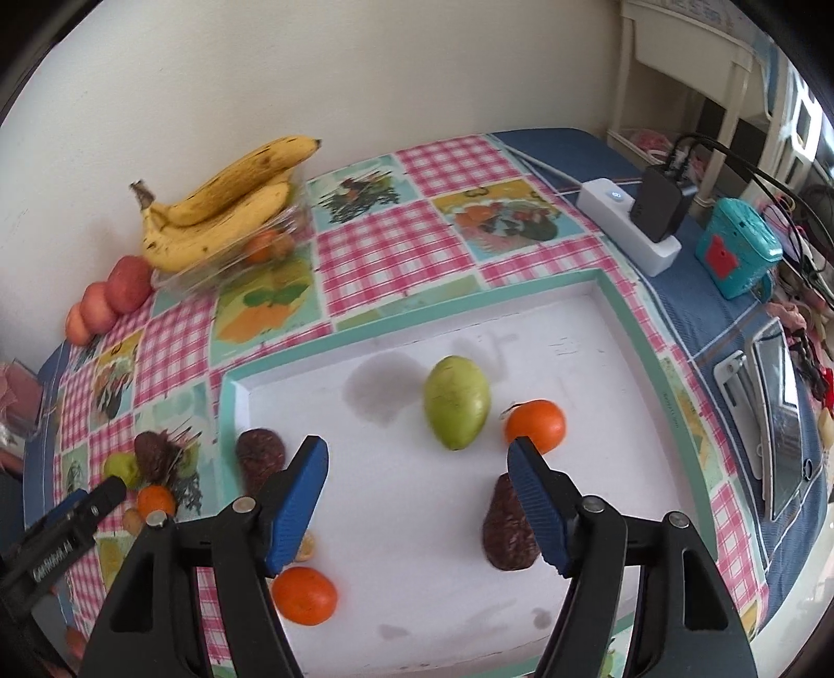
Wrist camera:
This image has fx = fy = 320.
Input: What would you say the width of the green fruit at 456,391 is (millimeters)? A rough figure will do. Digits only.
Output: 37
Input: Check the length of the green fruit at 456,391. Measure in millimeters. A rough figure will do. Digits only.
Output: 52
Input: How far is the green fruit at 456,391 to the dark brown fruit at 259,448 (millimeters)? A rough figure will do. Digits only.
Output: 123
